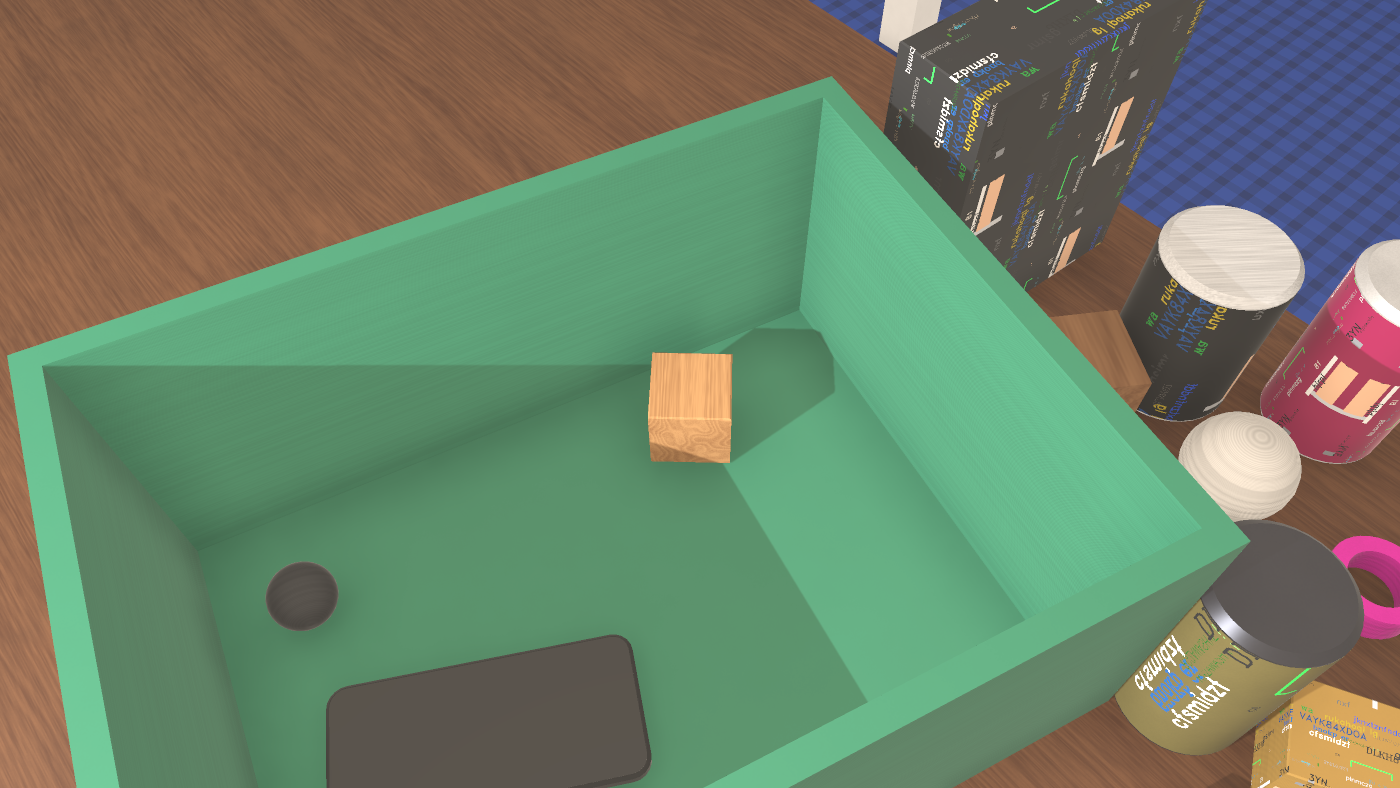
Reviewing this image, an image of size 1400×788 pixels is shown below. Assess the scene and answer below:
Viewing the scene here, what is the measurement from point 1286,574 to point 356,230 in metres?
0.581

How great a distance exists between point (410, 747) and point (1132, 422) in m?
0.357

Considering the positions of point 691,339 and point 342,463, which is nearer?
point 342,463

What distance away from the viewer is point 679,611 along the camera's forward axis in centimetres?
55.7

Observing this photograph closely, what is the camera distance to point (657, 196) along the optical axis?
538mm

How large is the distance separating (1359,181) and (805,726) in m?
1.906

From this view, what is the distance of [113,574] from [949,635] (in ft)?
1.266

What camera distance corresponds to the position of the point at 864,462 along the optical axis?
61.0 cm

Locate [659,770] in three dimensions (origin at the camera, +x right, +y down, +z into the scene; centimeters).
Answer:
(-1.9, 18.0, 51.0)

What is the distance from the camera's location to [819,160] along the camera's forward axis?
1.871ft

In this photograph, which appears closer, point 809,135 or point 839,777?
point 839,777

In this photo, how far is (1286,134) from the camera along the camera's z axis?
2014 mm

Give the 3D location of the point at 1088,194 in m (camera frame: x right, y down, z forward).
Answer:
(0.233, -0.120, 0.640)

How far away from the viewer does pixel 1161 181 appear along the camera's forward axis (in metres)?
1.942

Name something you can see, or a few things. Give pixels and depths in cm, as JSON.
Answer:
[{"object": "ball", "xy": [302, 596], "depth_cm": 52.8}]

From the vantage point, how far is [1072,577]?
1.623 feet

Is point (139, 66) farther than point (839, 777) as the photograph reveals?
Yes

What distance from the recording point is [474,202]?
497 millimetres
